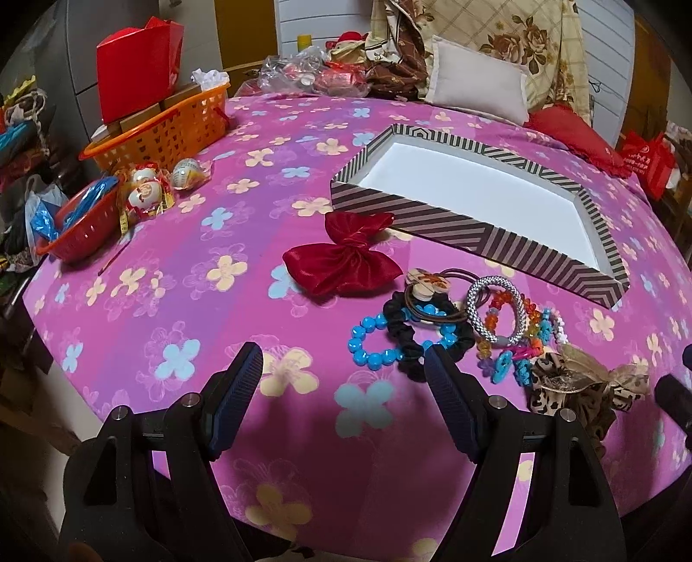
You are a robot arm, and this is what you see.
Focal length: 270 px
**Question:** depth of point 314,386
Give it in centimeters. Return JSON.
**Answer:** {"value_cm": 16}

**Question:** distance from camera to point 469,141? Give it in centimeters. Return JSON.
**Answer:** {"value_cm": 33}

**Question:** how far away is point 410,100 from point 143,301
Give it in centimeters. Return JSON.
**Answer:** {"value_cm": 99}

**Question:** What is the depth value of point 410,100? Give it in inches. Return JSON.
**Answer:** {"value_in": 31}

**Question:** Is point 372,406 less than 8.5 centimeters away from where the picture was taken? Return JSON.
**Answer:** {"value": false}

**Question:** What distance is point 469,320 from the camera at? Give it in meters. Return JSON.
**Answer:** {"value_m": 0.17}

